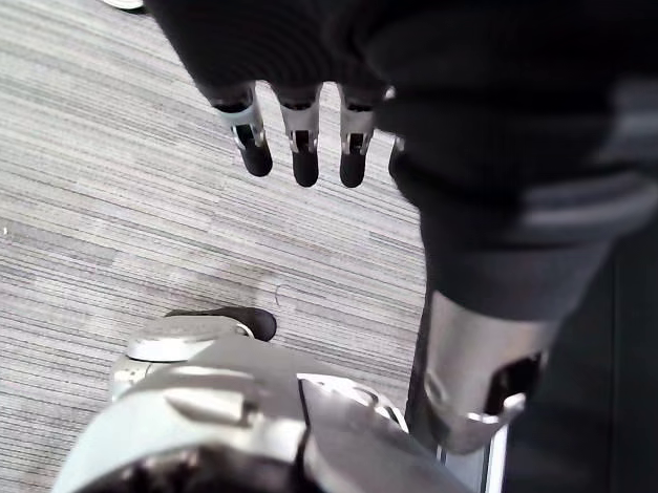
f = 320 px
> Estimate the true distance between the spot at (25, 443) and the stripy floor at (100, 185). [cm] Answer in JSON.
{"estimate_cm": 39.2}
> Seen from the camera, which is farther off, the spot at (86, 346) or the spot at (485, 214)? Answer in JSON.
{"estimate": "spot at (86, 346)"}
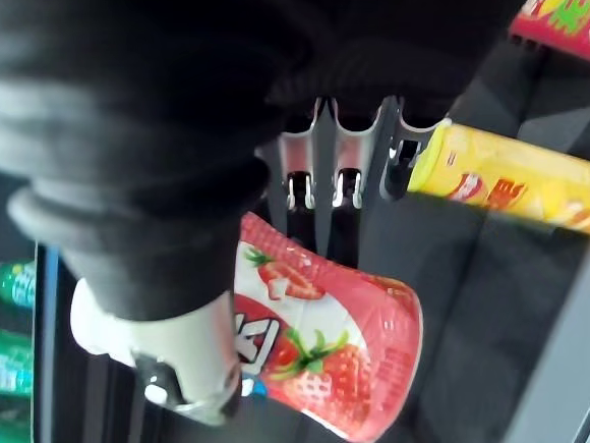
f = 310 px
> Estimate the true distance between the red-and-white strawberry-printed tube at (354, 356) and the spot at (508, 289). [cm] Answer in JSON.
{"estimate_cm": 37.7}
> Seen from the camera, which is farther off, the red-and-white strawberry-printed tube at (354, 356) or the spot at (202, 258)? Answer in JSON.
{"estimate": "red-and-white strawberry-printed tube at (354, 356)"}
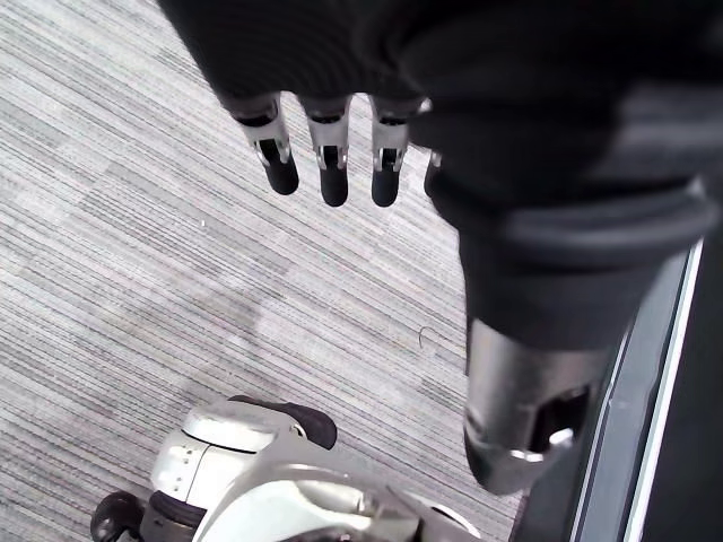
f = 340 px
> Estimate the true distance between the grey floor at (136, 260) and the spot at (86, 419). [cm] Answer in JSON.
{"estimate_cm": 23.4}
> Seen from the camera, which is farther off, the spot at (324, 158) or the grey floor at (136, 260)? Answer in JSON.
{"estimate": "grey floor at (136, 260)"}
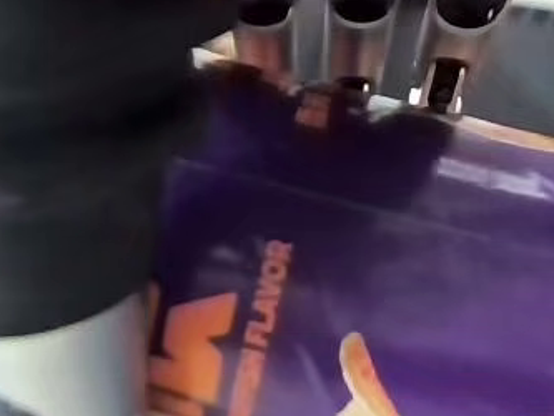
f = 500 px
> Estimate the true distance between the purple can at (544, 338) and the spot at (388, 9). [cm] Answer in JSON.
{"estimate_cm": 7.4}
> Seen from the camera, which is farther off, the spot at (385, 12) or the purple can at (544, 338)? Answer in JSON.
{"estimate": "spot at (385, 12)"}
